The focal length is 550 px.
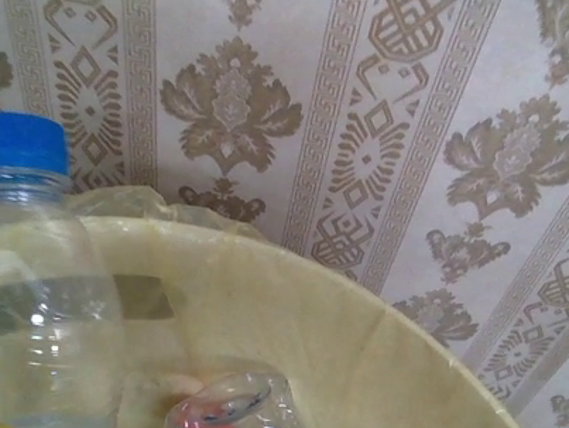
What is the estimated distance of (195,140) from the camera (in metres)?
0.284

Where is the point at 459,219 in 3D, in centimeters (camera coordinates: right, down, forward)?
(9.6, 0.3, 30.2)

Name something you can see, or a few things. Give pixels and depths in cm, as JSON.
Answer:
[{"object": "blue-capped bottle", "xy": [17, 375], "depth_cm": 15.0}]

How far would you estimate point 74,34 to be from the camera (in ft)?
0.828

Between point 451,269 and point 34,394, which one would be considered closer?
point 34,394

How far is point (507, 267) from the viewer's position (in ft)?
1.055

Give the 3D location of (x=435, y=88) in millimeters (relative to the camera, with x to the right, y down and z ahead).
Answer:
(69, -57, 254)

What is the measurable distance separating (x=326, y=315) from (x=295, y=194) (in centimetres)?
11.4

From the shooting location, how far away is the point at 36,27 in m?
0.251

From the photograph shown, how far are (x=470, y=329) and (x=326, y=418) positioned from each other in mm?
176

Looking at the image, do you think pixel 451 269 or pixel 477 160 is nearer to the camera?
pixel 477 160

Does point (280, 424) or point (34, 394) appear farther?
point (280, 424)

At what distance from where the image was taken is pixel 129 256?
20.2 centimetres

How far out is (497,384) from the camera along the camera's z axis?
0.398 meters

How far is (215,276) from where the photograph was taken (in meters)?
0.206

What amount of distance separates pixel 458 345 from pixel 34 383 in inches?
11.63

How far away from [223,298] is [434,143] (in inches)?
5.22

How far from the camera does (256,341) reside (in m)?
0.222
